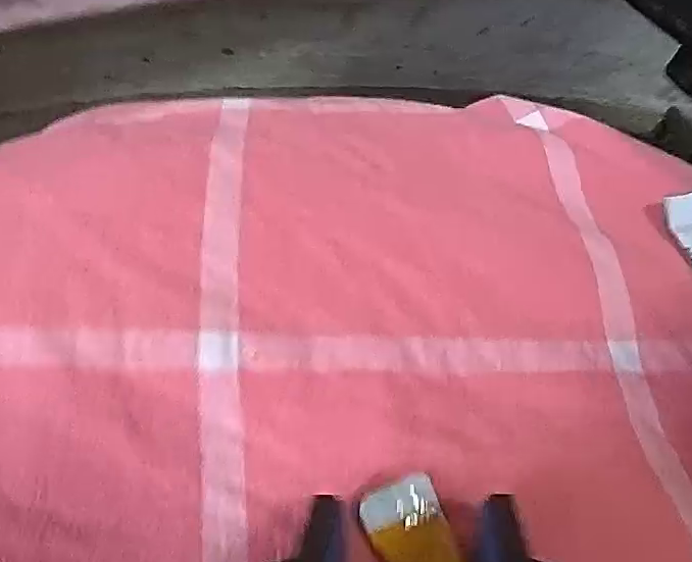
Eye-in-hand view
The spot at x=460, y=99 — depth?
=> About 105.4 cm.
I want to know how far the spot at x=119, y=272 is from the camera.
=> About 14.9 cm.
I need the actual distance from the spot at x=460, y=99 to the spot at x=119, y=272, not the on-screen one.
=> About 99.2 cm.
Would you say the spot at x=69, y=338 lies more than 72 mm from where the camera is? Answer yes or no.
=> Yes.
